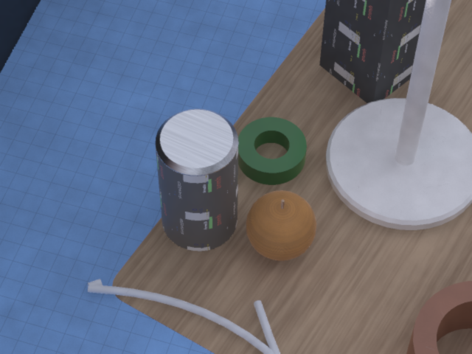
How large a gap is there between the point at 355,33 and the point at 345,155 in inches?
4.32

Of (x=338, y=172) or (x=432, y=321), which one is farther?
(x=338, y=172)

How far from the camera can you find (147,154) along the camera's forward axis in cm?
105.1

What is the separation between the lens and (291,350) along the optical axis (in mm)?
937

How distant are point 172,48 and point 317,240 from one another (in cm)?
25.8

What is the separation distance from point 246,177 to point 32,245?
0.200 metres

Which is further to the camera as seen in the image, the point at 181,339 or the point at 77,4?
the point at 77,4

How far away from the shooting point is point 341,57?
1.073 metres

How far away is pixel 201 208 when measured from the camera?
931mm

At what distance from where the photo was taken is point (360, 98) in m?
1.089

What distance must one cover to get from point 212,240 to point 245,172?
8.7 centimetres

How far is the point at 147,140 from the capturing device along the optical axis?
1060mm

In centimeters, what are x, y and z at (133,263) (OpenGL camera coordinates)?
(-8.8, -7.4, -98.3)

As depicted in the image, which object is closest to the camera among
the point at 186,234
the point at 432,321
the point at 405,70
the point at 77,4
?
the point at 432,321

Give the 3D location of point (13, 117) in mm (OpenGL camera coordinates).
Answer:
(-208, 56, -1074)

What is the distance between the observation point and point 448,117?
105.9cm

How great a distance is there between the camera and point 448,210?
3.280ft

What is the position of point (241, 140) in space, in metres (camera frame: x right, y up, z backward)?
(0.005, 0.033, -1.036)

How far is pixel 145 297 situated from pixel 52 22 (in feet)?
1.090

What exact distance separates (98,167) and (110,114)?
0.061m

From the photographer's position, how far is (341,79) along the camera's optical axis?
3.591 feet

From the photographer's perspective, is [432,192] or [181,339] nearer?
[181,339]

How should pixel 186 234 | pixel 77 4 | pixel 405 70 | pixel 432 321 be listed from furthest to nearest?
pixel 77 4
pixel 405 70
pixel 186 234
pixel 432 321
